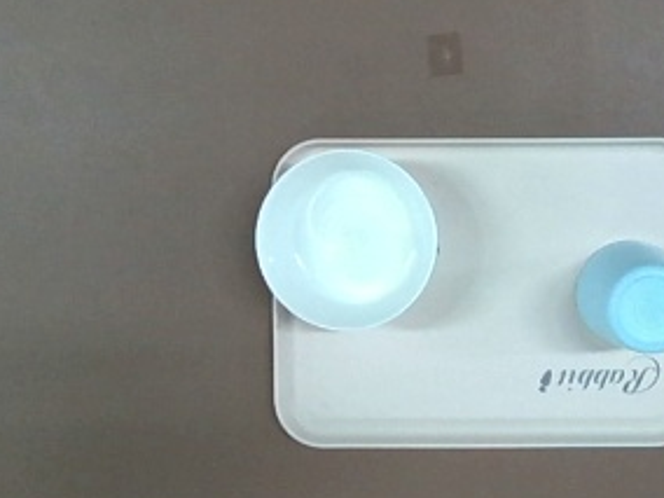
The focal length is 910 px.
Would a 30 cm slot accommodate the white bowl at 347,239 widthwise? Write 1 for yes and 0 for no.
1
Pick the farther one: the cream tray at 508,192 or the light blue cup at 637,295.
The cream tray.
